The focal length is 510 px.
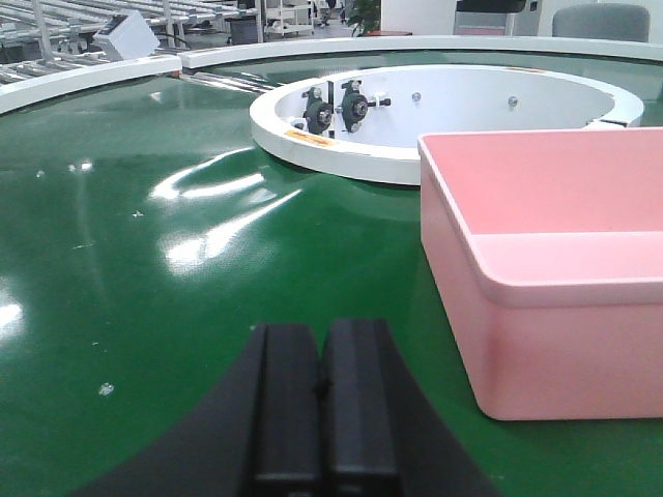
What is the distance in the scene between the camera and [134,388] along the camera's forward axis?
0.325m

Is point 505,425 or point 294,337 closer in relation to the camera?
point 294,337

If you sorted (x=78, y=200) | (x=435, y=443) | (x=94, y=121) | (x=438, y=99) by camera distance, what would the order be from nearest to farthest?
(x=435, y=443) → (x=78, y=200) → (x=94, y=121) → (x=438, y=99)

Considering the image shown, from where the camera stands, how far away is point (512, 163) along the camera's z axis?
1.505ft

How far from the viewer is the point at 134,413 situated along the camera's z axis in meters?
0.307

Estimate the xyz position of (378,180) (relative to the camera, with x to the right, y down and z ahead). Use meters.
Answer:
(0.068, -0.053, 0.607)

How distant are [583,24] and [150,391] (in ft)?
7.697

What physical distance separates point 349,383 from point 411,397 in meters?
0.011

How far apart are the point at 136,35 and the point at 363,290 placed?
162.3 centimetres

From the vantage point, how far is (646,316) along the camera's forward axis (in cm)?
24.5

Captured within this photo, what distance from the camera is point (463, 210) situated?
0.476 metres

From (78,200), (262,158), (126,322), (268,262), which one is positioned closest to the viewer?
(126,322)

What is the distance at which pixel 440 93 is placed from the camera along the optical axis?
1.123m

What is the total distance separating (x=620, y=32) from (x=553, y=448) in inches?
94.85

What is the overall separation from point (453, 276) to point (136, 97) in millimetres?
938

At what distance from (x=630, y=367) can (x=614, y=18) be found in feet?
7.886

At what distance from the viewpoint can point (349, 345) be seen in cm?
10.5

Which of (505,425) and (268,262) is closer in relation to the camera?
(505,425)

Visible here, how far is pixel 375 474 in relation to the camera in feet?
0.246

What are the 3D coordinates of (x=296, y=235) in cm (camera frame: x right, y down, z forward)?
(-2.4, 1.0, 50.4)

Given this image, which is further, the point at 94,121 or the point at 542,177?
the point at 94,121

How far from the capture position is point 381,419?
0.086 m

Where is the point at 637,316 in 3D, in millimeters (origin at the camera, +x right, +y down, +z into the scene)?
(150, 43, 245)
